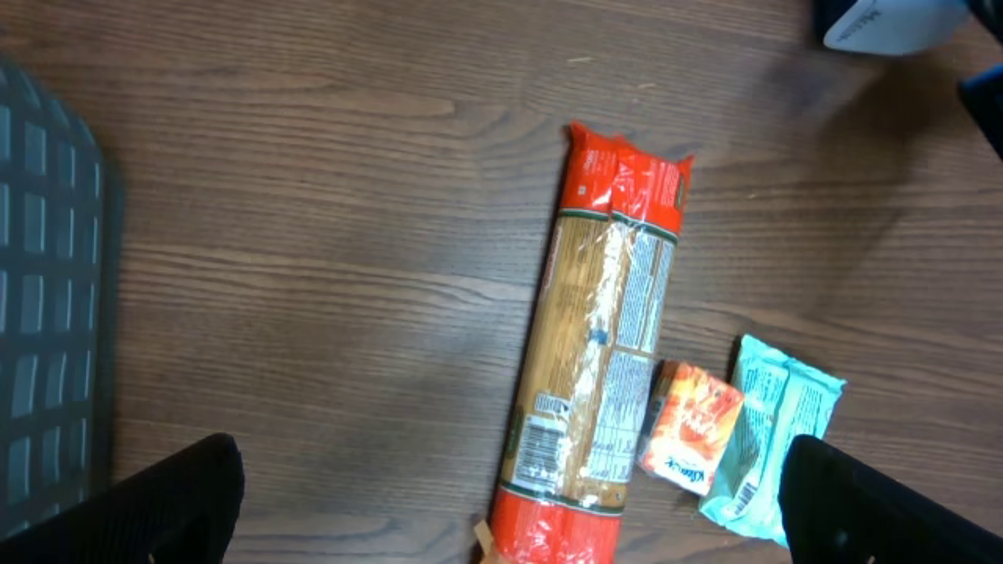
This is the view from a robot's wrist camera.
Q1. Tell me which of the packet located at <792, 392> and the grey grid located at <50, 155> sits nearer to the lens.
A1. Of the packet located at <792, 392> and the grey grid located at <50, 155>, the lower depth value goes to the grey grid.

